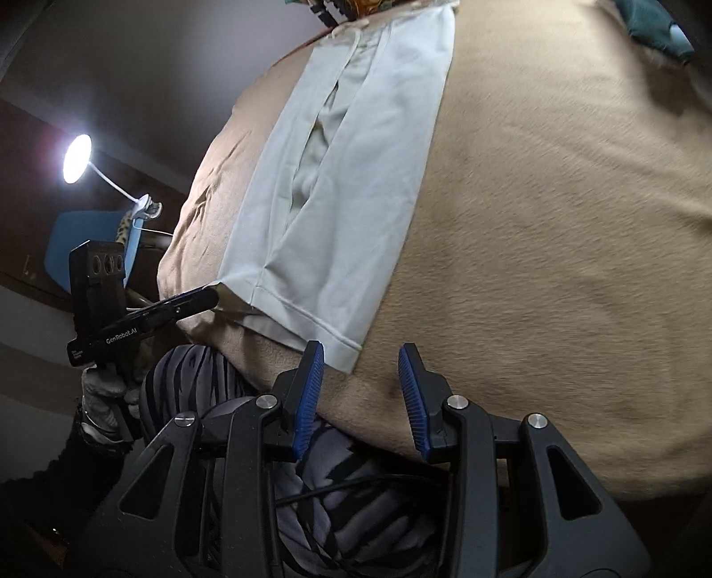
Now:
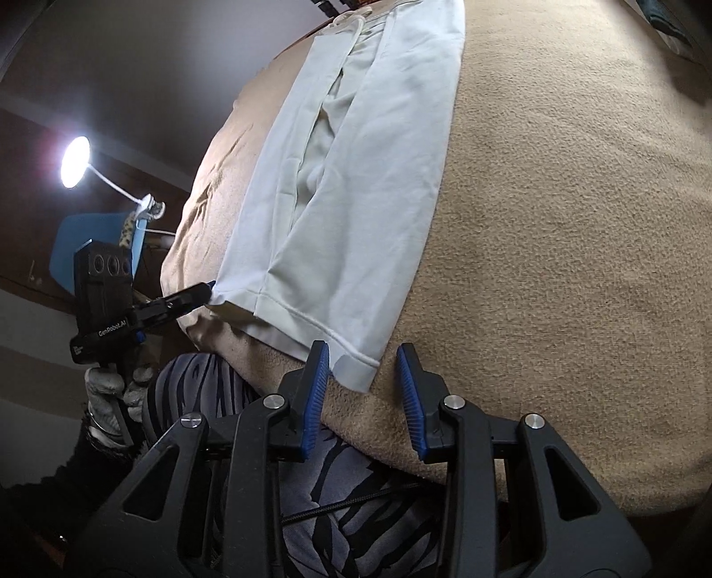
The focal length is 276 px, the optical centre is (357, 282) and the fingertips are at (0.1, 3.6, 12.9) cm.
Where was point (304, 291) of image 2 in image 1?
[296, 285]
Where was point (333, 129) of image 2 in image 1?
[327, 139]
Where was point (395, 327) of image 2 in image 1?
[376, 315]
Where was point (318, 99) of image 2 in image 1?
[315, 110]
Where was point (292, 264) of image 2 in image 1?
[286, 261]
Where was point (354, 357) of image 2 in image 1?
[338, 340]
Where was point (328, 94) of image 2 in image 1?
[324, 106]
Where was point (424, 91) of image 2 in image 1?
[410, 107]
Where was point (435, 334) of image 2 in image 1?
[410, 322]
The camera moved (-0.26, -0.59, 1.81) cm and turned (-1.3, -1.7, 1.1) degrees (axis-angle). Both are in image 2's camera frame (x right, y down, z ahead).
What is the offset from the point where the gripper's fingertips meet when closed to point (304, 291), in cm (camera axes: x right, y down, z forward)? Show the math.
Same point in image 1: (296, 285)
Lens distortion: too large to triangulate
Depth by eye: about 14.6 cm
Right of the camera = (x - centre x) * depth / focal length = (304 - 357) * 14.6 / 276 = -2.8 cm
Down from the camera = (y - centre y) * depth / focal length = (291 - 282) * 14.6 / 276 = 0.5 cm
From the fingertips = (right, down, depth) - fingertips = (-2.8, 0.5, 14.6) - (0.1, 3.6, 12.9) = (-2.9, -3.1, 1.7) cm
Between the fingers? no
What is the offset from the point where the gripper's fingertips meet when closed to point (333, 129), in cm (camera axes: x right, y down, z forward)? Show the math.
Same point in image 1: (327, 139)
Lens distortion: too large to triangulate
Depth by eye: about 18.5 cm
Right of the camera: about -1.8 cm
Down from the camera: about -11.6 cm
From the fingertips = (right, down, depth) - fingertips = (-1.8, -11.6, 18.5) - (0.1, 3.6, 12.9) = (-1.9, -15.2, 5.6) cm
Between the fingers? no
